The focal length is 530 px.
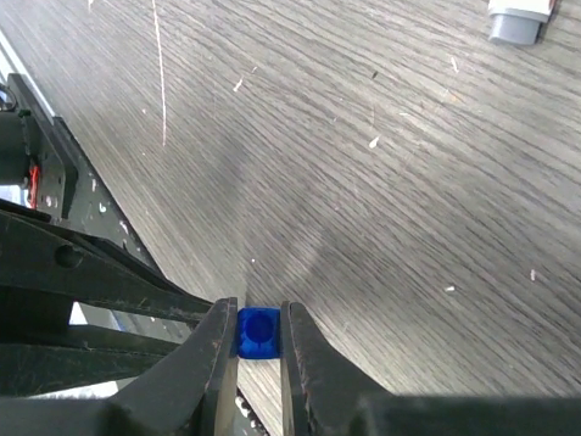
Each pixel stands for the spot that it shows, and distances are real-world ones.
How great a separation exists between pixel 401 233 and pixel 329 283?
0.036 metres

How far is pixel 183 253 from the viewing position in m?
0.263

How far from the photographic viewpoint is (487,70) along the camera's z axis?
0.133 meters

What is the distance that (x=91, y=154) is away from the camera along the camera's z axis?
1.185 ft

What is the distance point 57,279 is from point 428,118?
0.406 ft

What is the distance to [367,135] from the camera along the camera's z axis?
16.5 cm

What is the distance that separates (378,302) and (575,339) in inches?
2.30

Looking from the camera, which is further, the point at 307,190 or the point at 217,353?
the point at 307,190

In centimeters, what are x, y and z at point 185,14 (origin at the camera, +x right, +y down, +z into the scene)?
(-4.9, -9.5, 24.8)

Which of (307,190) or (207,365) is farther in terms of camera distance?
(307,190)

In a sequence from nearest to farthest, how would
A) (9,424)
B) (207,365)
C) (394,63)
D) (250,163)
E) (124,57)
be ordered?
1. (9,424)
2. (207,365)
3. (394,63)
4. (250,163)
5. (124,57)

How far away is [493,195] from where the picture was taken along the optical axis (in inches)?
5.25

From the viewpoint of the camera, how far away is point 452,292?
143mm

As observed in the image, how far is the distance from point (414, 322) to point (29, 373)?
4.76 inches

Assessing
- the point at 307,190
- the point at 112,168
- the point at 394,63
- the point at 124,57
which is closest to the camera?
the point at 394,63

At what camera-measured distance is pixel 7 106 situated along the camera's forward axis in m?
0.480

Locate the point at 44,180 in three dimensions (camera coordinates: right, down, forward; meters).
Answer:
(-0.199, -0.030, 0.420)

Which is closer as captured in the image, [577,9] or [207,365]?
[207,365]

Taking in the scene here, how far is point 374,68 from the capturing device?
16.2cm

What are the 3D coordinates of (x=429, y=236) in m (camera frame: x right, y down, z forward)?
(0.039, 0.005, 0.149)

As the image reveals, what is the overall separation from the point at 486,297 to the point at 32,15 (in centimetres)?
46.6

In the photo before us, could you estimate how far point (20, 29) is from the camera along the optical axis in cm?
49.6

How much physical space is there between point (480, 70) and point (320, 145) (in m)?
0.060
